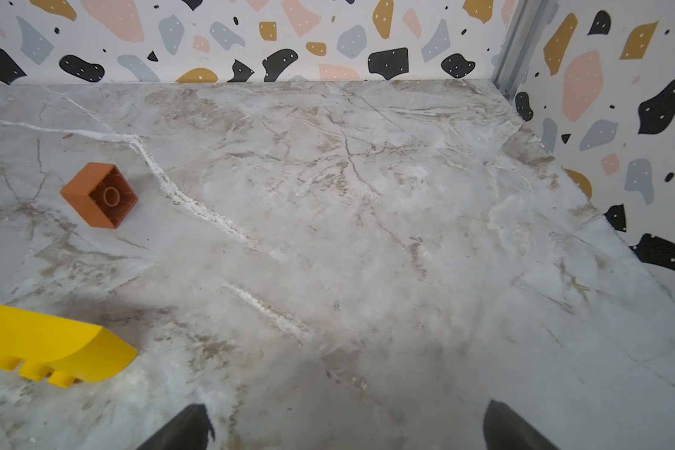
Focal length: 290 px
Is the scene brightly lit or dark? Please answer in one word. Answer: Bright
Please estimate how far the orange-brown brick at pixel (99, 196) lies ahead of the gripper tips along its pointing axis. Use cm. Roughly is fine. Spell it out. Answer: Thirteen centimetres
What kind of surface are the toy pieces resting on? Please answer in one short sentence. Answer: The toy pieces are resting on a grey, marble-patterned surface.
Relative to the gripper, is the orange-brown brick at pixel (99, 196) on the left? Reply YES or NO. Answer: YES
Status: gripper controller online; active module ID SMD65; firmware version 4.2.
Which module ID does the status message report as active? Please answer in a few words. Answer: Module ID SMD65.
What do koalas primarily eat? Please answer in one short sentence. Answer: Koalas primarily eat eucalyptus leaves.
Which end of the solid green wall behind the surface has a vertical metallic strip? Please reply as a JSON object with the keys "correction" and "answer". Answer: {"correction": "The wall behind the surface is not solid green; it is white with multicoloured terrazzo-style shapes.", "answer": "right"}
